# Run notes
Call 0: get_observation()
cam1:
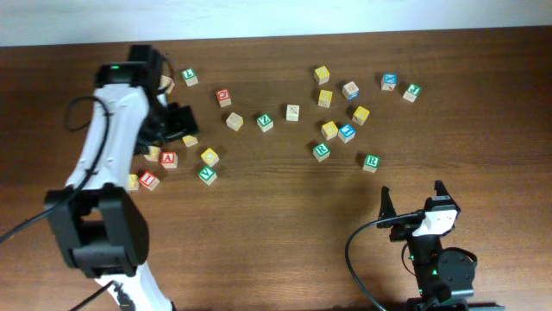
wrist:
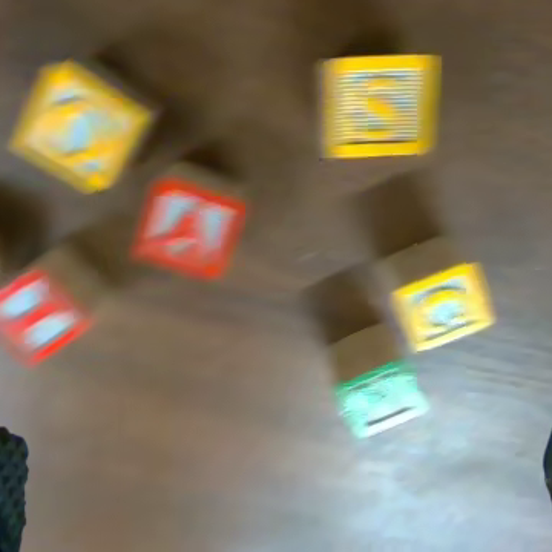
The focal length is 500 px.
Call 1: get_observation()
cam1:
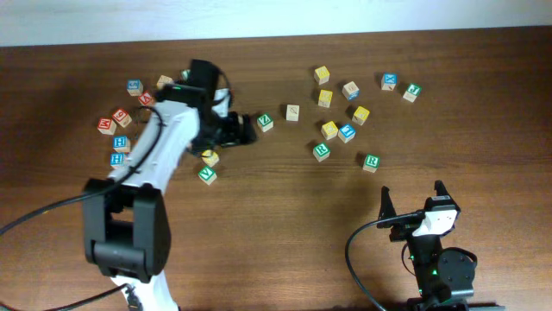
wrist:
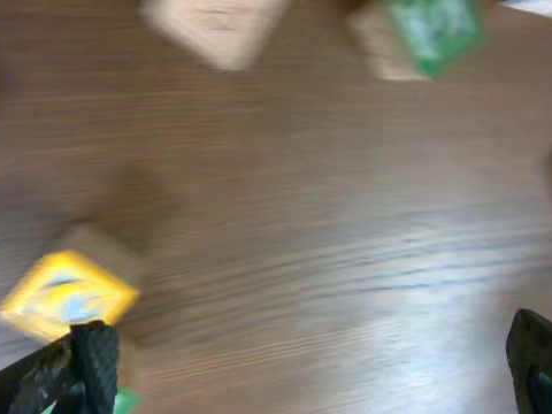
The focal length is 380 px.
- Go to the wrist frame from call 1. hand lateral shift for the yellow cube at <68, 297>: 8.0 cm left.
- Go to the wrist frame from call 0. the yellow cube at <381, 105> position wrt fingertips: 3.5 cm right; 5.2 cm up; 9.3 cm forward.
